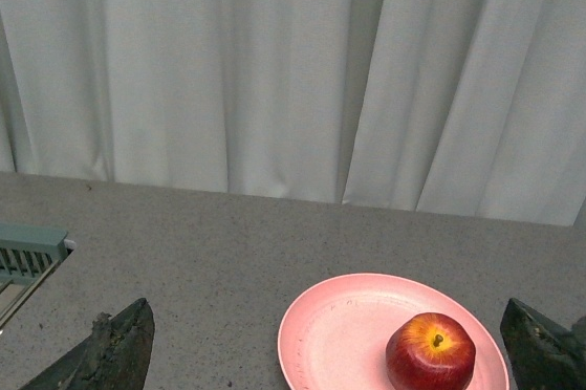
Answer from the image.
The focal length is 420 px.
what in-plane offset gets the end effector aligned with the apple in the wrist cam view
Measure in mm. Format: JSON Positive means right and up.
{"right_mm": 118, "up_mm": -204}
side-to-side offset of the plate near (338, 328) from fingertips
Measure in mm. Format: JSON Use signs: + is right.
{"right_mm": 51}
how far in front of the tool tip is the apple, along the approach
Measure in mm. Format: JSON
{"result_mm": 186}
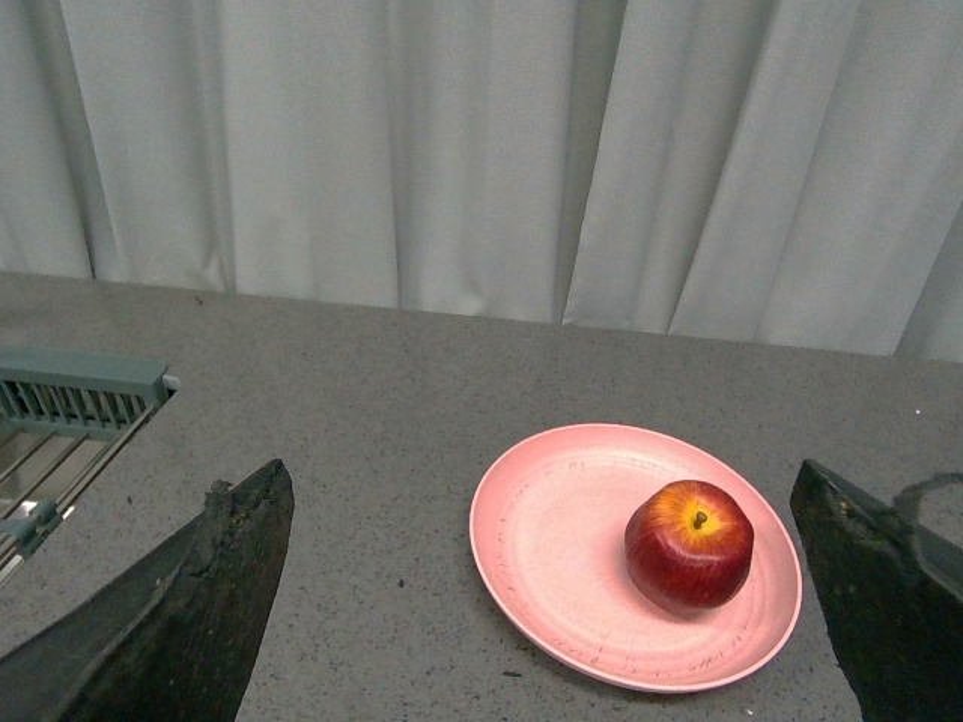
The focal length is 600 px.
what in-plane offset gets the end effector aligned with the plate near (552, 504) in the wrist cam view
Measure in mm. Format: JSON Count right and up as positive.
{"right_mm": 47, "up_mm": -261}
side-to-side offset of the apple from fingertips
Measure in mm. Format: JSON Count right as positive.
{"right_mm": 118}
how far in front of the tool tip is the plate, along the approach
Measure in mm. Format: JSON
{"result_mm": 277}
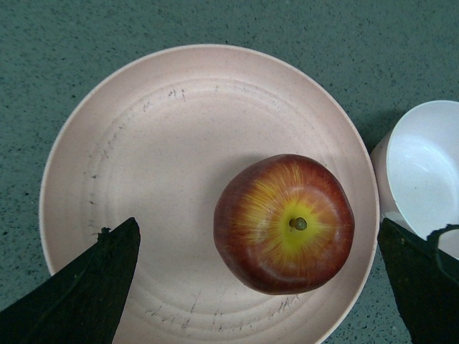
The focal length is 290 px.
side-to-side offset of the plate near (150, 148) from fingertips
Measure in mm. Format: JSON Count right as positive.
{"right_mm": -69}
how far in front of the tool tip is the plate, along the approach
Measure in mm. Format: JSON
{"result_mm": 119}
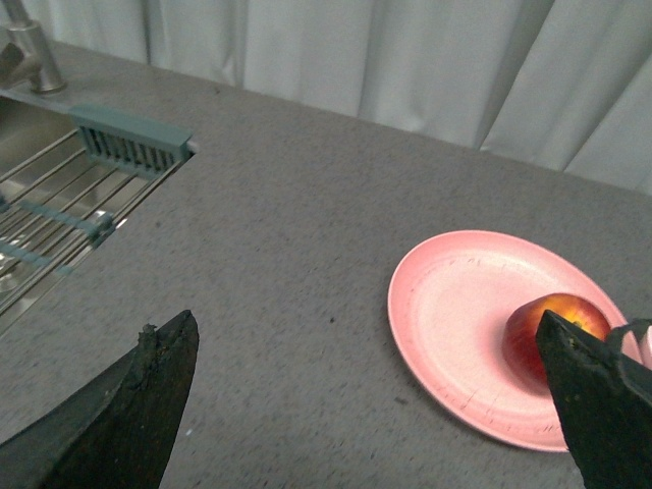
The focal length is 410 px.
side-to-side offset of the plate near (458, 285) from fingertips
Measure in mm. Format: JSON Count right as positive.
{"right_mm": 130}
how far in front of the tool tip is the apple, along the approach
Measure in mm. Format: JSON
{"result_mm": 172}
